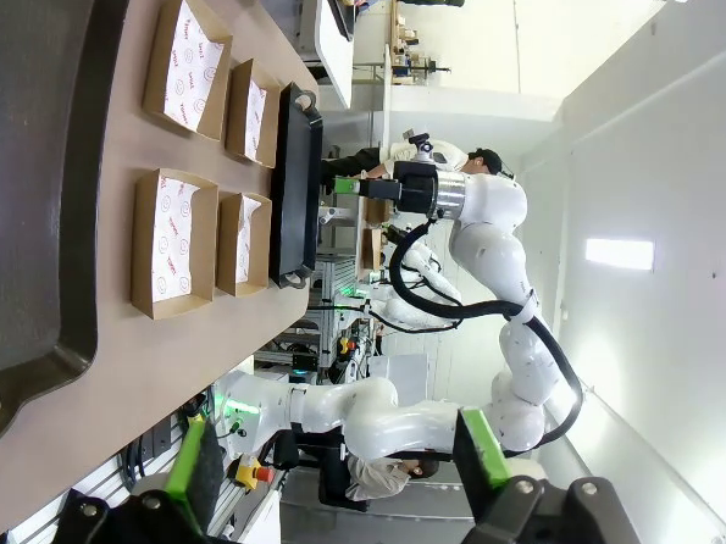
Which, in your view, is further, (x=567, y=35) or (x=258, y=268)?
(x=567, y=35)

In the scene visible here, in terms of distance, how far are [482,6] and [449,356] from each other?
3.743 m

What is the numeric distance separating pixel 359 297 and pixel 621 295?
1.876 metres

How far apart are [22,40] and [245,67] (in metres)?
0.396

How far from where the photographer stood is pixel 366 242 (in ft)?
8.201

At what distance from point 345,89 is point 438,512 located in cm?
405.4

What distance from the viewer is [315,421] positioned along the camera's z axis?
3.201 feet

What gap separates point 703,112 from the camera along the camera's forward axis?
5.873 ft

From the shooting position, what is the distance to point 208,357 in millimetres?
585

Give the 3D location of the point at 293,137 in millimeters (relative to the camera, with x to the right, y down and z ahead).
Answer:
(-137, -268, 845)

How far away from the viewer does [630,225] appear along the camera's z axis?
2.711m

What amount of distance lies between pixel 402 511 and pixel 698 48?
178.44 inches

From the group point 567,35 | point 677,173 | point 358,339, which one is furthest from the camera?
point 567,35

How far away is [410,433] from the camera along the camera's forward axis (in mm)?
901

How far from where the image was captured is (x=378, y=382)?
1.015 metres

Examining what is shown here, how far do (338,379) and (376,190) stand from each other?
2108 millimetres

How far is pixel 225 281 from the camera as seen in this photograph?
1.951 ft

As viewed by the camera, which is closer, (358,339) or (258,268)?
(258,268)

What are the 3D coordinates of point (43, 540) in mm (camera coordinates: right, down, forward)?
(-386, 327, 362)

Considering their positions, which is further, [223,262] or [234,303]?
[234,303]

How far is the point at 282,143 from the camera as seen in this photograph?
78.4cm

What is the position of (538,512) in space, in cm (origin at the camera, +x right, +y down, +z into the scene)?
(4.0, 5.3, 8.3)

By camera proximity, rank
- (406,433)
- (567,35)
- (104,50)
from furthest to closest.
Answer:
(567,35), (406,433), (104,50)
